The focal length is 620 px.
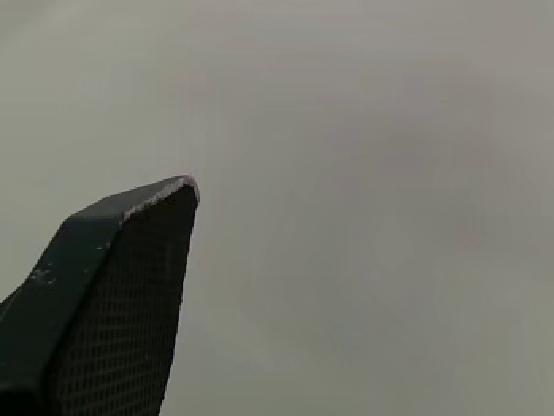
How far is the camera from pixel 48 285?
6.7 cm

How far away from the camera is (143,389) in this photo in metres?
0.080

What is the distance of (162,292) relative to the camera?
8.7 centimetres

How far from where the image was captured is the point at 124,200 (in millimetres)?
85

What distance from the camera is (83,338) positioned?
2.55 inches
